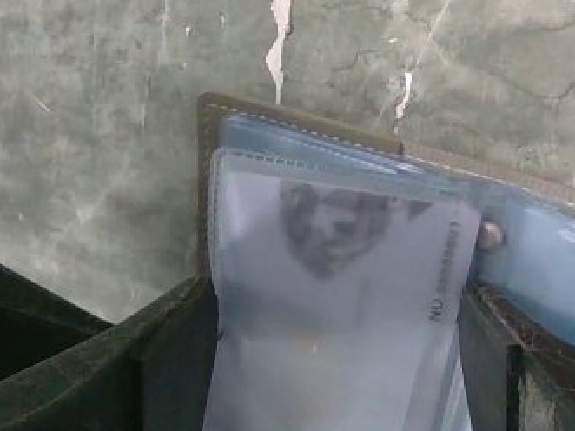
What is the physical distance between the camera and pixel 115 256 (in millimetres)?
237

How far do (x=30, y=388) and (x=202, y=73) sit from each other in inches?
4.50

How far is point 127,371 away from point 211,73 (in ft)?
0.347

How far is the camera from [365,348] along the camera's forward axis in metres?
0.152

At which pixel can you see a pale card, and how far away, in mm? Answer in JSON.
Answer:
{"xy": [353, 258], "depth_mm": 144}

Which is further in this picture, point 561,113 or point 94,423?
point 561,113

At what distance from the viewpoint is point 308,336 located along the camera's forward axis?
6.04 inches

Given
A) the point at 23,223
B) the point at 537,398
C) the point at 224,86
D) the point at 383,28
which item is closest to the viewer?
the point at 537,398

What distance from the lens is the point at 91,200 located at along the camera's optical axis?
0.237 metres

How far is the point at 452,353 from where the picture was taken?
0.489 ft

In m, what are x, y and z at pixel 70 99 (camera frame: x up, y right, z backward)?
(0.037, -0.069, -0.228)

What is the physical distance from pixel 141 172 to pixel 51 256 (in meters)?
0.070

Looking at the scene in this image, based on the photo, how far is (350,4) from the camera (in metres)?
0.152

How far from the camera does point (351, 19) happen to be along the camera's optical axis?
153 mm

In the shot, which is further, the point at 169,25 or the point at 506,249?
the point at 169,25

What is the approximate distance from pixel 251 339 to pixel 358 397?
0.028m

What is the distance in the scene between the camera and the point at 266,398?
162 mm

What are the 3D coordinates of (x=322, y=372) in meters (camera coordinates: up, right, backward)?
(-0.036, 0.008, -0.156)
